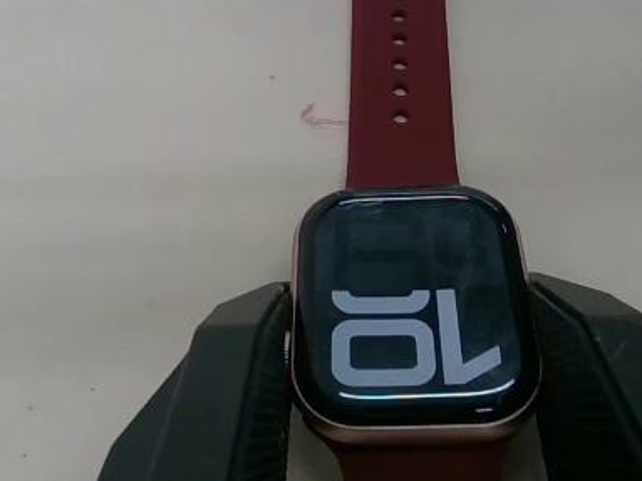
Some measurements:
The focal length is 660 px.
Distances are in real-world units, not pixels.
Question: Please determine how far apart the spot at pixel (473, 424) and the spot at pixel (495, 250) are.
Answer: 25 millimeters.

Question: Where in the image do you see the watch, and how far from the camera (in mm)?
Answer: (411, 320), 90 millimeters

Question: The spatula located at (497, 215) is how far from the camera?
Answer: I don't see any spatula in this image.

